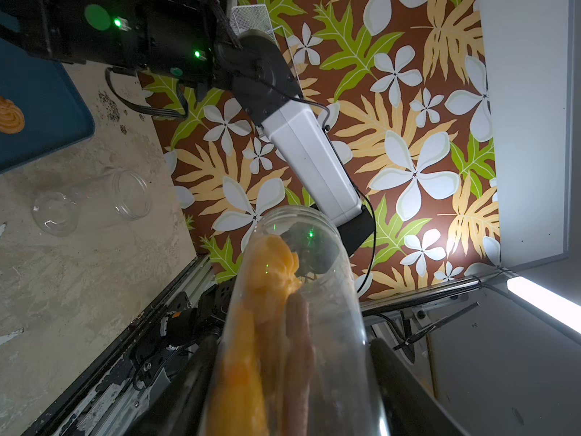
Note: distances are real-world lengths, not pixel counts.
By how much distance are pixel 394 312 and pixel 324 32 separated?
80.6cm

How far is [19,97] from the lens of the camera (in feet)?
1.07

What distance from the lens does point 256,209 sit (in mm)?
767

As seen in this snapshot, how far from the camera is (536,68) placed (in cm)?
68.6

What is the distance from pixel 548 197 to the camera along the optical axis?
778 millimetres

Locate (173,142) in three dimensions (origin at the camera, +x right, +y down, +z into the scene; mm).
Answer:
(-352, -212, 737)

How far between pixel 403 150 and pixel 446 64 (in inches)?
9.52

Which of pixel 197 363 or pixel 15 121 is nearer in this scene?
pixel 197 363

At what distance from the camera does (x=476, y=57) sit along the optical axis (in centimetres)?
66.8

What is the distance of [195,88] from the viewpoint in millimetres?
243

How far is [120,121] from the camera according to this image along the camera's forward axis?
1.726 feet

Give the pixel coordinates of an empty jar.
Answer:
(98,200)

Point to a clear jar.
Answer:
(297, 302)

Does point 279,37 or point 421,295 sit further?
point 421,295

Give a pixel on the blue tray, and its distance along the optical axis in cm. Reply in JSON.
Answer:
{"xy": [41, 105], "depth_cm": 35.3}

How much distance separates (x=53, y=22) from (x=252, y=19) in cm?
53.6

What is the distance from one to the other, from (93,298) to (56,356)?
0.08 metres

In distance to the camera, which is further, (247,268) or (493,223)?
(493,223)

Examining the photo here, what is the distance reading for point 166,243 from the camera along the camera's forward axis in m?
0.59

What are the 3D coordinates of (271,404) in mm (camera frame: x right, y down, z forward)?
(-5, 44, 62)
